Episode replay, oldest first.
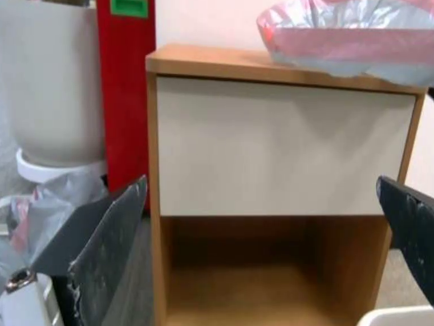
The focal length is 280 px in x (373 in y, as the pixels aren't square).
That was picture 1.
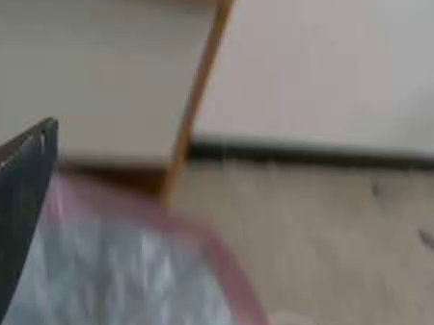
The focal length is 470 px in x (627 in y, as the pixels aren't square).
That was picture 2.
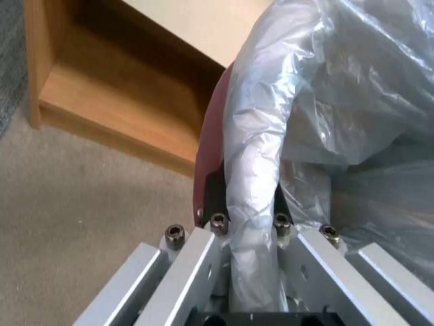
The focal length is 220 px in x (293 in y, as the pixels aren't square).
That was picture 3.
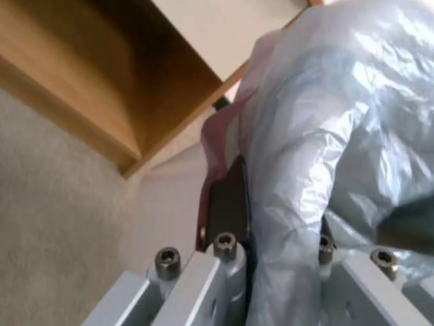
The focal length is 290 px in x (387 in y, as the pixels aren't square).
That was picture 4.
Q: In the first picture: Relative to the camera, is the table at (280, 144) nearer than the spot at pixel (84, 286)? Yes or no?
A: no
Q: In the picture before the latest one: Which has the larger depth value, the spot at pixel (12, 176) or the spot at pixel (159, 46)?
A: the spot at pixel (159, 46)
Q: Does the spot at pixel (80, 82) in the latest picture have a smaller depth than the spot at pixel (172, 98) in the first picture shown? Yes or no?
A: no
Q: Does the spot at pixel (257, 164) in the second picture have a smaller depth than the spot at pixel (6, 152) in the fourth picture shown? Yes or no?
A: no
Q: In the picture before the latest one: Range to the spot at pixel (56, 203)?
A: 0.402 metres
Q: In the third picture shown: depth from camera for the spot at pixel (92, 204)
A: 0.434 metres
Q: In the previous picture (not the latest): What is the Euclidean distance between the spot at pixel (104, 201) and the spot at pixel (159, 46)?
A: 0.373 metres
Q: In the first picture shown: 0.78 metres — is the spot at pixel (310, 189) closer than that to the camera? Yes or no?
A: yes
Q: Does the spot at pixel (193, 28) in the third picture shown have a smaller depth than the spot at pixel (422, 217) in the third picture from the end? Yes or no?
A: yes
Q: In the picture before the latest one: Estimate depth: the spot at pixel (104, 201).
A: 0.448 metres
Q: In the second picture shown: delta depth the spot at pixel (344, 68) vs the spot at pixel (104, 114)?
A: 0.676 metres
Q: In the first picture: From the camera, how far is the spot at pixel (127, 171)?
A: 0.891 metres
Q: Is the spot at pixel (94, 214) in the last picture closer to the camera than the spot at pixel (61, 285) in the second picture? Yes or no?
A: no
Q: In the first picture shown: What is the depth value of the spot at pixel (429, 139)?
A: 0.798 metres
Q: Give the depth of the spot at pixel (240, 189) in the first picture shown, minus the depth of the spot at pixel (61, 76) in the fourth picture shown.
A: -0.083 metres
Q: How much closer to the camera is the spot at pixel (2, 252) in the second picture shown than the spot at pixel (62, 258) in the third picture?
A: 0.280 metres
